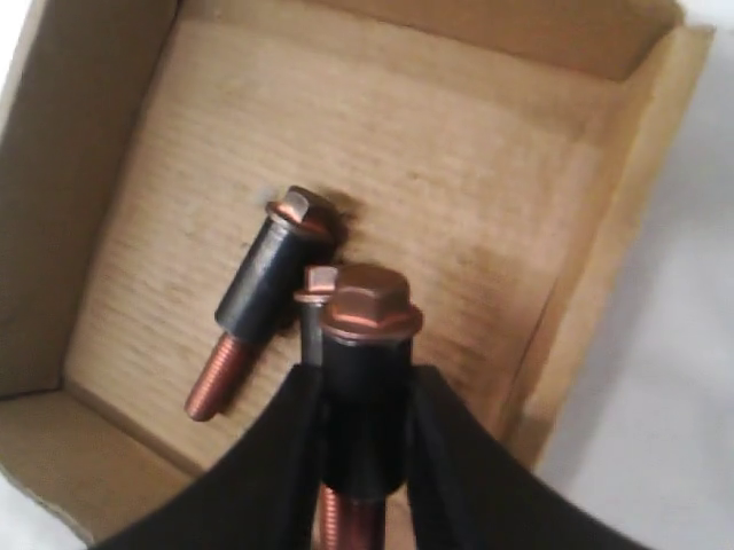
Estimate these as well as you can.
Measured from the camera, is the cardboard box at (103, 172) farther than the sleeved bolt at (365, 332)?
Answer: Yes.
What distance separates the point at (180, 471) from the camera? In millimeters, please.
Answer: 176 millimetres.
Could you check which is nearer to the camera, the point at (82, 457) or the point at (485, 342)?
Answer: The point at (485, 342).
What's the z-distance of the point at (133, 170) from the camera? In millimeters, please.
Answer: 191 millimetres.
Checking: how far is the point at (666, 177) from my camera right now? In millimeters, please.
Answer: 133 millimetres.
